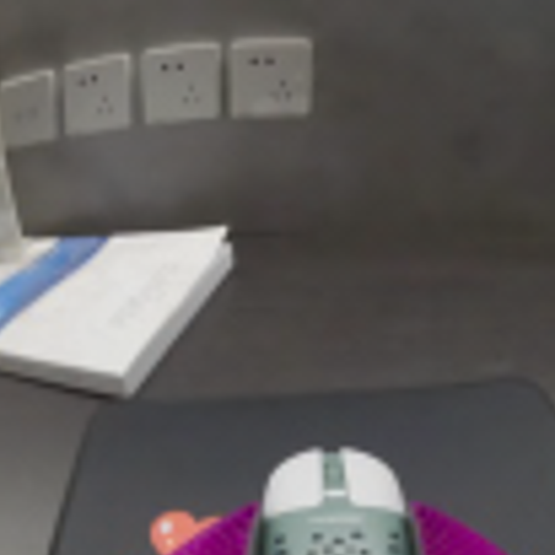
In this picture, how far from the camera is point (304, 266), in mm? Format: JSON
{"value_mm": 486}
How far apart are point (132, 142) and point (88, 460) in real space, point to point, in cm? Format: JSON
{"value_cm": 39.1}
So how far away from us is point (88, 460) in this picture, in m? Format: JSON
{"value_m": 0.244}
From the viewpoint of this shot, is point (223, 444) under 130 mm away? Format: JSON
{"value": false}
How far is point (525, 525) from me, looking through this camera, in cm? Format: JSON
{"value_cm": 18.7}
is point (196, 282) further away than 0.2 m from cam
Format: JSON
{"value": true}
